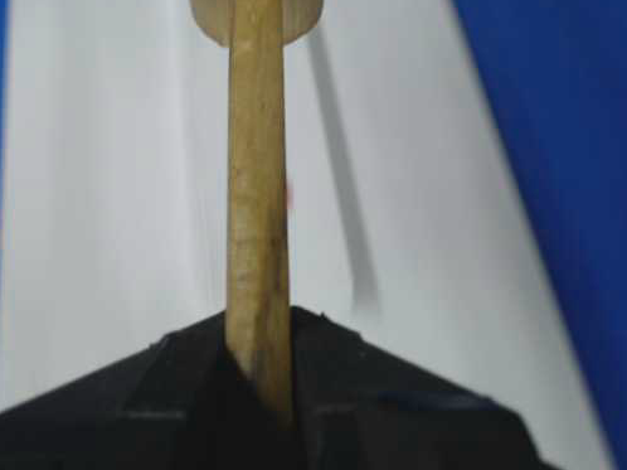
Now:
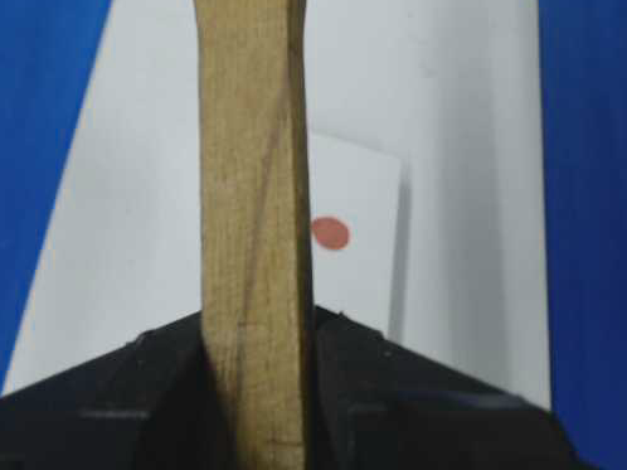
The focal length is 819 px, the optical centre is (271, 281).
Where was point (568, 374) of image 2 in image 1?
[506, 51]
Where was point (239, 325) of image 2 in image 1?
moved
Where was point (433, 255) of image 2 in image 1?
out of view
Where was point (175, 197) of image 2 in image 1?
[126, 7]
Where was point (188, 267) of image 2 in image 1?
[151, 53]
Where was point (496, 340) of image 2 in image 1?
[435, 43]
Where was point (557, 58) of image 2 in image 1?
out of view
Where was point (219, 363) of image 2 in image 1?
moved
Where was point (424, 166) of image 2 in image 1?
out of view
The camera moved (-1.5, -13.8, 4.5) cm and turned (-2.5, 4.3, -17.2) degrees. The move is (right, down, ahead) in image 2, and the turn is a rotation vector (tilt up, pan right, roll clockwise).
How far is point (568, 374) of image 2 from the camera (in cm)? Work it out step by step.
Match in image 1: (506, 51)
Lens distortion: small
Without the rotation = (506, 51) rotated by (2.5, -4.3, 17.2) degrees = (506, 88)
Disparity in y = 88 − 374 = -286 px
Pixels from centre = 88 − 281 = -193 px
Depth = (focal length × move down − pixels from centre × move ahead) / disparity = (819 × (-13.8) − (-193) × 4.5) / (-286) = (-11302.2 − (-868.5)) / (-286) = -10433.7 / (-286) = 36.5 cm
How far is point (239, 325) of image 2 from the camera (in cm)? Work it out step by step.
Match in image 1: it moved, so can't triangulate
Depth ≈ 12.7 cm
